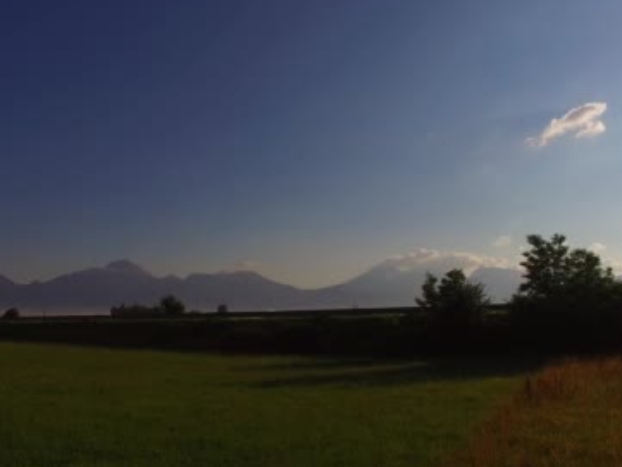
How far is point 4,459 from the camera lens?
1331 centimetres

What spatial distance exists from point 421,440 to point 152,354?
41361 millimetres

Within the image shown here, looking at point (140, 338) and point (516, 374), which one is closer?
point (516, 374)

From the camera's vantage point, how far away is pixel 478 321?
2155 inches

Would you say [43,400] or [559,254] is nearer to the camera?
[43,400]

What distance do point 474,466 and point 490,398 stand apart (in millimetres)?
10742

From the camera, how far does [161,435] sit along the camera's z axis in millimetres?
15973

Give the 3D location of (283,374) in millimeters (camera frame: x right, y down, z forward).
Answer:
(-1494, 7552, 33613)

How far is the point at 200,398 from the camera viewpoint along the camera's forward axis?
22.9 metres

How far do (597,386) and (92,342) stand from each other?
6318 cm

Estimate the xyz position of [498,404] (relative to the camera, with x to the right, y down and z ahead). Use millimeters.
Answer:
(6162, 5617, 20968)

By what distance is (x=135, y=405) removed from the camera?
21063 mm

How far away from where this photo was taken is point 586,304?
49.0 meters

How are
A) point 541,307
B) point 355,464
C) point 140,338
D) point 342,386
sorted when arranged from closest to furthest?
point 355,464 < point 342,386 < point 541,307 < point 140,338

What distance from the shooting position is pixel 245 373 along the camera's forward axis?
3470 centimetres

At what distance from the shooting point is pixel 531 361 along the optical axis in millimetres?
42120

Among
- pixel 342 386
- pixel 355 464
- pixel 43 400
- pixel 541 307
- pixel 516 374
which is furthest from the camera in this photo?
pixel 541 307

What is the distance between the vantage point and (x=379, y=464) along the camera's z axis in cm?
1288

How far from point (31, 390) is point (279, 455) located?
52.4 feet

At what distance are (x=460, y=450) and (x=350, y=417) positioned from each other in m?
5.16

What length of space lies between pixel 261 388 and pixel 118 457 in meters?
13.1

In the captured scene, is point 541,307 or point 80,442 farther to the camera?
point 541,307

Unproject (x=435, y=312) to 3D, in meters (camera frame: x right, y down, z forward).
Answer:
(10.89, 7.00, 55.90)
